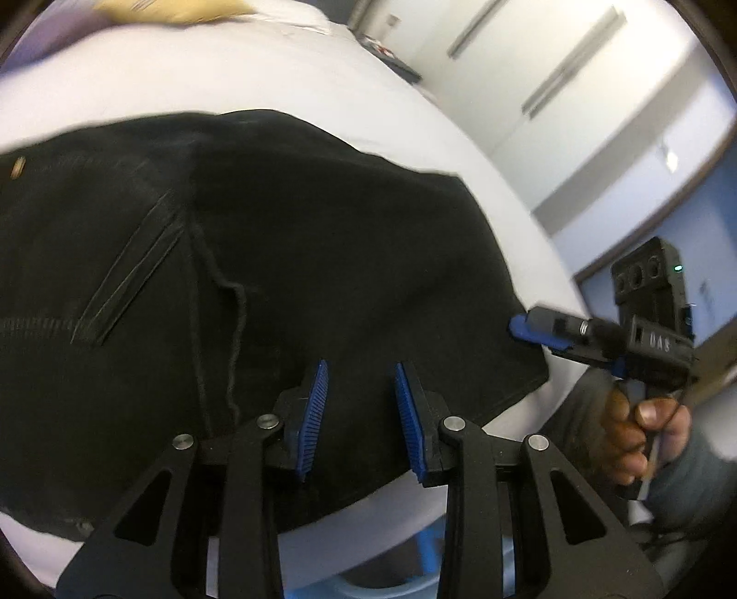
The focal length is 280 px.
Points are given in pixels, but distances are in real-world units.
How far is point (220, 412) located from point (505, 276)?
244mm

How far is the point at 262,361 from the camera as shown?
12.1cm

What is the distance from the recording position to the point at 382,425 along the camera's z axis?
0.418 feet

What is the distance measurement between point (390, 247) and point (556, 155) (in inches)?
60.37

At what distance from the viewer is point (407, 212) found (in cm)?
20.7

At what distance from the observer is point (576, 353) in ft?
0.618

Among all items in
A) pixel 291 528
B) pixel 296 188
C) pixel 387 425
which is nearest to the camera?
pixel 291 528

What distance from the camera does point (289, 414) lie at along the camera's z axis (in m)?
0.082

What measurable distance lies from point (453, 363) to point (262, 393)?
11.3 centimetres

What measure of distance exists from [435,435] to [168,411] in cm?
10.0

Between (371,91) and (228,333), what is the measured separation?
0.573m

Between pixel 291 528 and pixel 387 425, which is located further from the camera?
pixel 387 425

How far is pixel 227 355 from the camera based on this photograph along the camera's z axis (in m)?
0.114

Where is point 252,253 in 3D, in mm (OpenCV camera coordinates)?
(-55, -25, 140)

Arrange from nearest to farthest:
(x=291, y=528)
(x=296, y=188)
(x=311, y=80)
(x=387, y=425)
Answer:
(x=291, y=528) < (x=387, y=425) < (x=296, y=188) < (x=311, y=80)

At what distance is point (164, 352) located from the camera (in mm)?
100

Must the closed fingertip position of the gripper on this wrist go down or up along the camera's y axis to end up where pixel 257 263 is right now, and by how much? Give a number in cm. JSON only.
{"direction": "up", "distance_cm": 5.5}

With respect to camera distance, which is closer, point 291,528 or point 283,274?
point 291,528

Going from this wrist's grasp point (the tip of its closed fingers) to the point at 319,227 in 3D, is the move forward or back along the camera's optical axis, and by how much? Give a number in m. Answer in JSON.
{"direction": "forward", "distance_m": 0.035}

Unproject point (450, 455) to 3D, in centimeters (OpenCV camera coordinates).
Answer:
(2.5, 4.2, 7.0)

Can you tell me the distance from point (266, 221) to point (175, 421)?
4.42 inches

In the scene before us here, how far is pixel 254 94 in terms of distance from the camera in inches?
10.22

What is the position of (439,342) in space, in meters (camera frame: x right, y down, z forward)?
(0.049, 0.024, 0.170)

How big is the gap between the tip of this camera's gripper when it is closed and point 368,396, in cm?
1.1

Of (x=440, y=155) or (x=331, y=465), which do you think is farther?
(x=440, y=155)

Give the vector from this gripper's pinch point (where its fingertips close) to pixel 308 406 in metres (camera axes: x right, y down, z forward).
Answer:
(-0.016, -0.002, -0.045)

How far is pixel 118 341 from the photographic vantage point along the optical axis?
0.295ft
